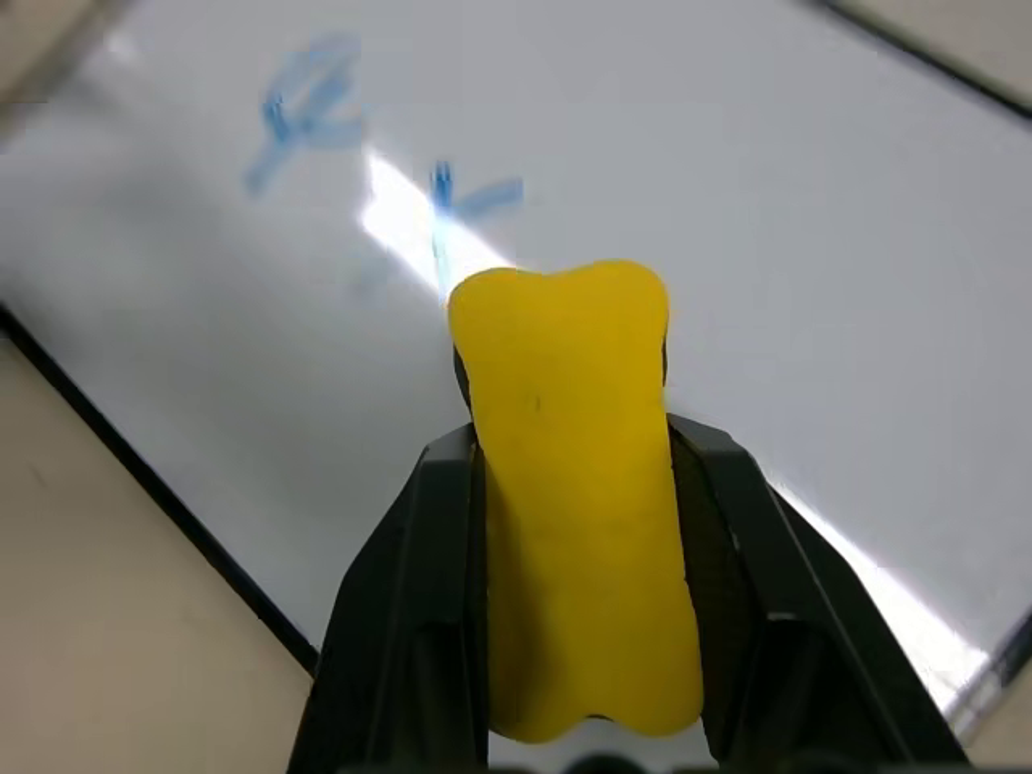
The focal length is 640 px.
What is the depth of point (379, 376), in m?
0.159
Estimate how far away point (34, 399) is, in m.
0.169
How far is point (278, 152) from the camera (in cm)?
17.5
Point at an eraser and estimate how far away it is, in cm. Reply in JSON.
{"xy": [571, 486], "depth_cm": 8.4}
